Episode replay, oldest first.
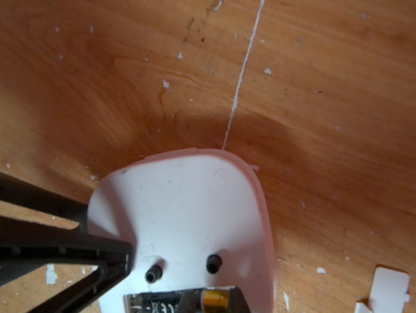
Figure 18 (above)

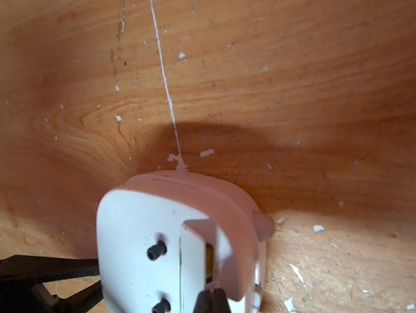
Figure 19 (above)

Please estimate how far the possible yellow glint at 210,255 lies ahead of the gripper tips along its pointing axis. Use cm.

0.8 cm

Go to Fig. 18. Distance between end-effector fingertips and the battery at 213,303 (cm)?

0.8 cm

